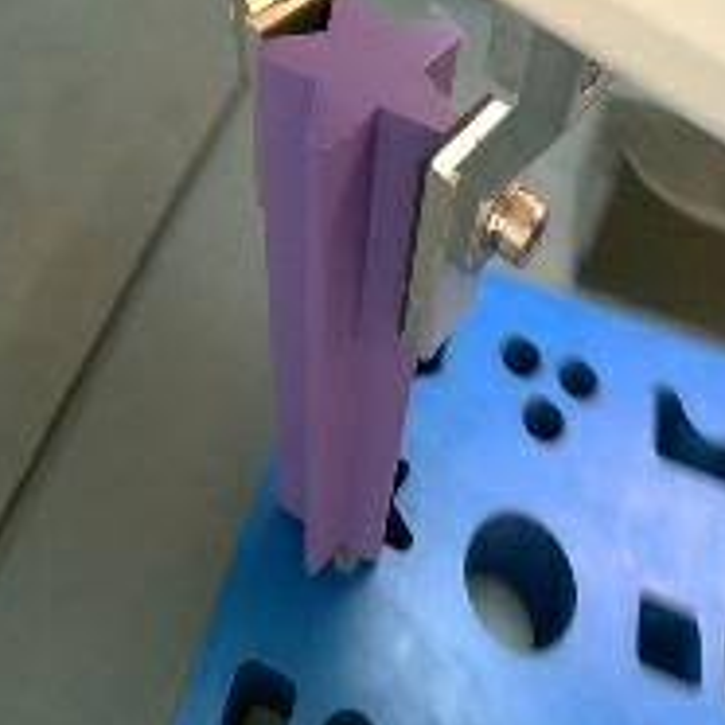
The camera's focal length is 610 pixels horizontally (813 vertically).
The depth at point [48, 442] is 12 inches.
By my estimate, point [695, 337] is 15 inches from the camera.
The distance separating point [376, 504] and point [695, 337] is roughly 10 inches.
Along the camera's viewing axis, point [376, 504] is 8 inches out.
